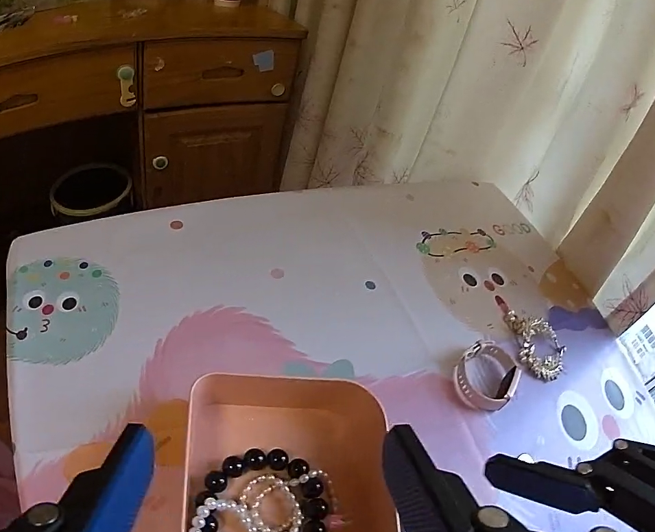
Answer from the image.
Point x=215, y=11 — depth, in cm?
82.0cm

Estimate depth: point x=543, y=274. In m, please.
0.514m

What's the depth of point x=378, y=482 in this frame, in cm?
25.0cm

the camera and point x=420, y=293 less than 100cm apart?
yes

